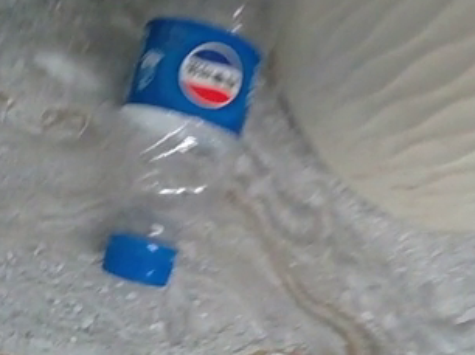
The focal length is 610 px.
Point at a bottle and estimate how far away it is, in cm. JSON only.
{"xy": [207, 37], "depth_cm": 25.9}
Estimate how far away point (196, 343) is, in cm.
28.7
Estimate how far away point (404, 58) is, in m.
0.228
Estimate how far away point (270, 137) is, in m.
0.325
